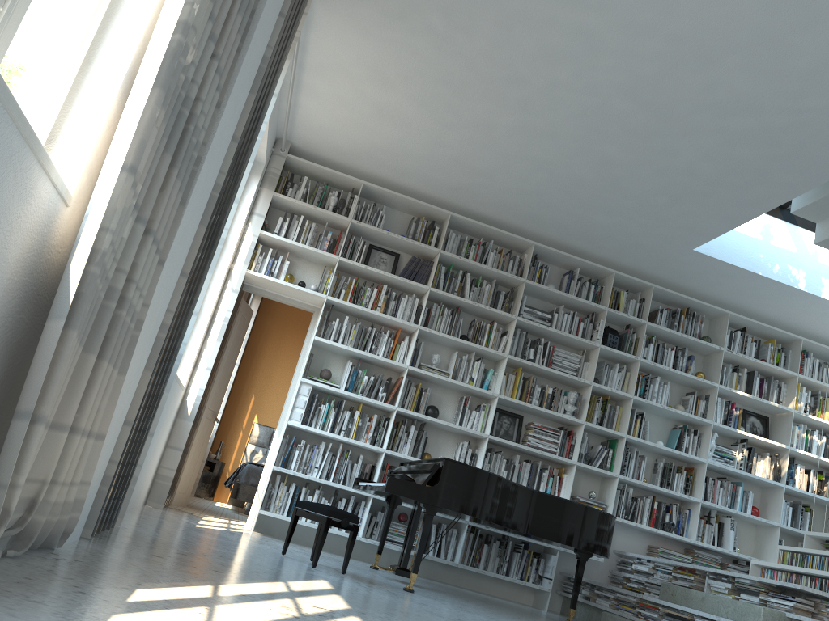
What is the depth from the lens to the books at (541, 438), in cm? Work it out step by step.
Opposite edges: (522, 438), (559, 438)
Real span across the view ≈ 33.5 cm
Apparent span = 559 - 522 = 37 px
Focal length ≈ 720 px
Distance = focal length × real span / apparent span = 720 × 33.5 / 37 = 651.9 cm
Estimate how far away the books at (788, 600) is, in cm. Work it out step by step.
Opposite edges: (763, 597), (814, 606)
Real span across the view ≈ 33.4 cm
Apparent span = √((814 - 763)² + (606 - 597)²) = 52 px
Distance = focal length × real span / apparent span = 720 × 33.4 / 52 = 462.5 cm
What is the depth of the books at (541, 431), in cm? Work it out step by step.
Opposite edges: (525, 427), (560, 434)
Real span across the view ≈ 32.5 cm
Apparent span = √((560 - 525)² + (434 - 427)²) = 36 px
Distance = focal length × real span / apparent span = 720 × 32.5 / 36 = 650.0 cm
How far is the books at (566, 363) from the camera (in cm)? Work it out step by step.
Opposite edges: (551, 362), (579, 365)
Real span across the view ≈ 26.6 cm
Apparent span = √((579 - 551)² + (365 - 362)²) = 28 px
Distance = focal length × real span / apparent span = 720 × 26.6 / 28 = 684.0 cm
